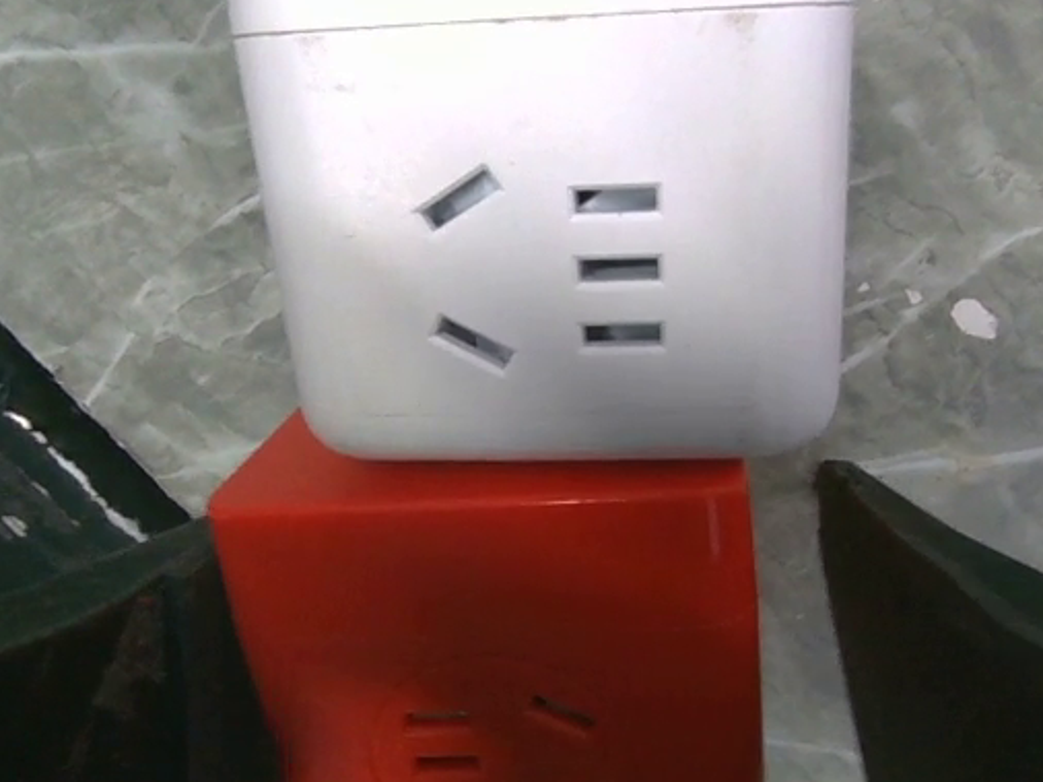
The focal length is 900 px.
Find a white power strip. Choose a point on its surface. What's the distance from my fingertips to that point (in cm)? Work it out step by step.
Where the fingertips would meet: at (583, 476), depth ≈ 14.9 cm
White power strip: at (545, 46), depth ≈ 7.6 cm
Forward = object depth - fingertip depth = 7.6 - 14.9 = -7.3 cm
Right of the fingertips ≈ 0.0 cm
Down from the fingertips ≈ -4.5 cm
Distance = √(forward² + right² + down²) = √((-7.3)² + 0.0² + (-4.5)²) = 8.6 cm
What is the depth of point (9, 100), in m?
0.14
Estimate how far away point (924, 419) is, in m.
0.15
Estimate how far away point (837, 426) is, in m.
0.15
